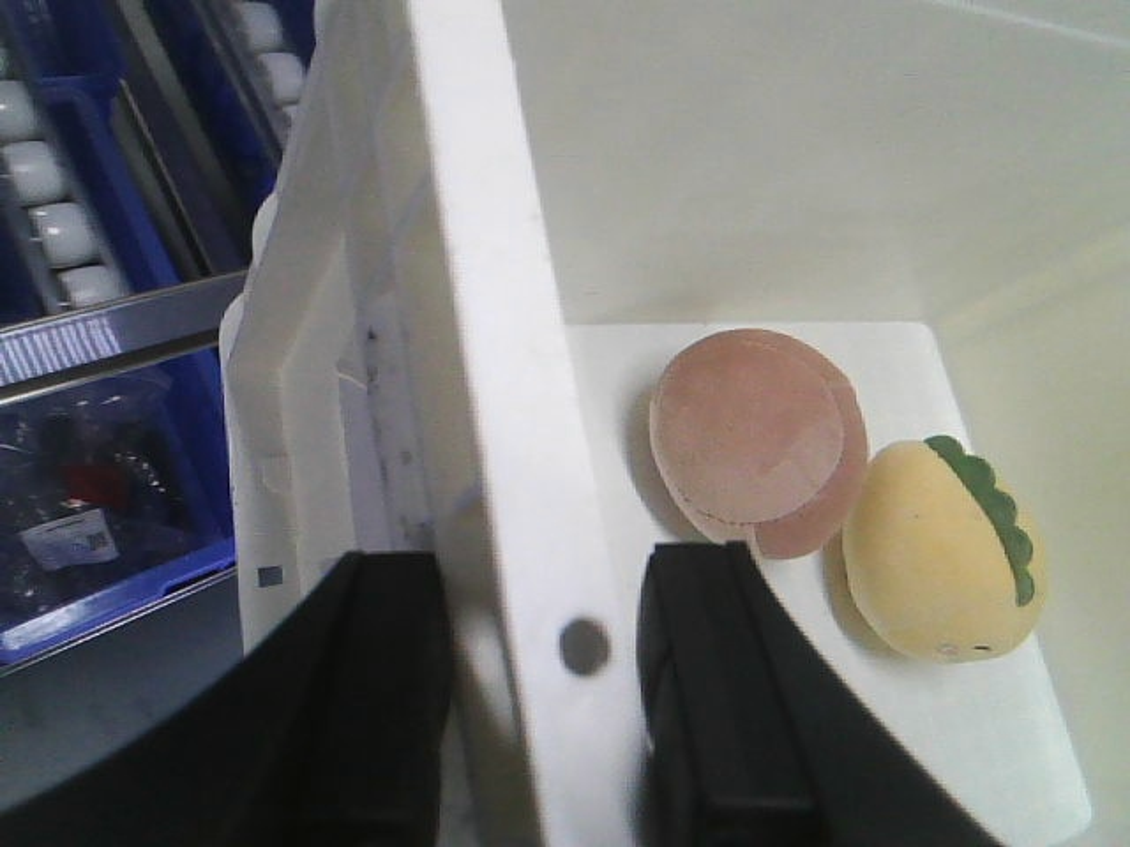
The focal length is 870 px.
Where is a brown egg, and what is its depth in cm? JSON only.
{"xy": [760, 440], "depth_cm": 34.8}
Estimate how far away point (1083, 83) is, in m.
0.274
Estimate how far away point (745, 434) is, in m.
0.348
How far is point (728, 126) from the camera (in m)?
0.233
